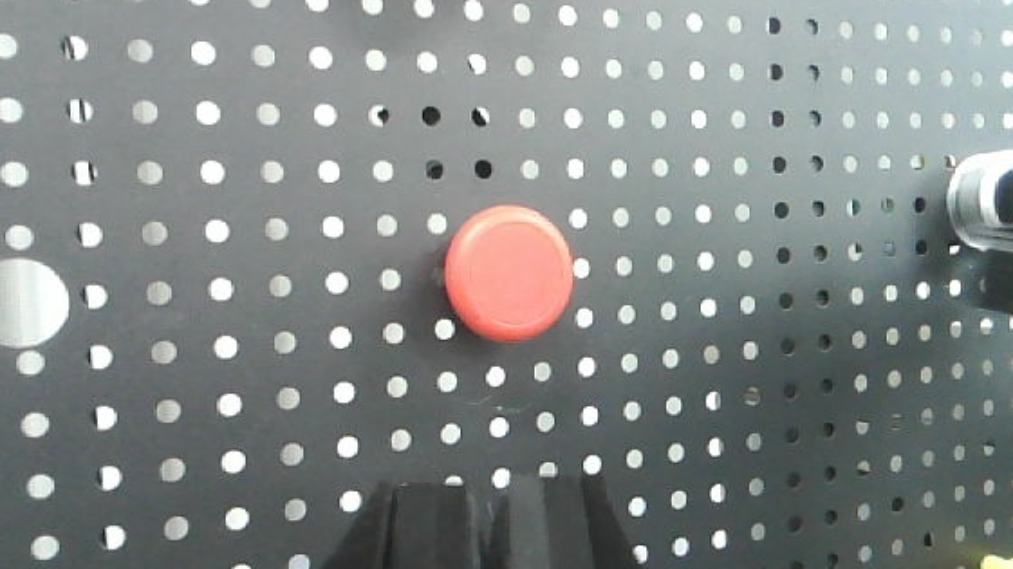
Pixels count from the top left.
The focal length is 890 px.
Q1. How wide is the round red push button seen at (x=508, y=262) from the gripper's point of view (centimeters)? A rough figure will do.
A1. Approximately 4 centimeters.

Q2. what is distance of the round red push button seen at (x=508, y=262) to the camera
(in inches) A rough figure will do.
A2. That's 10 inches.

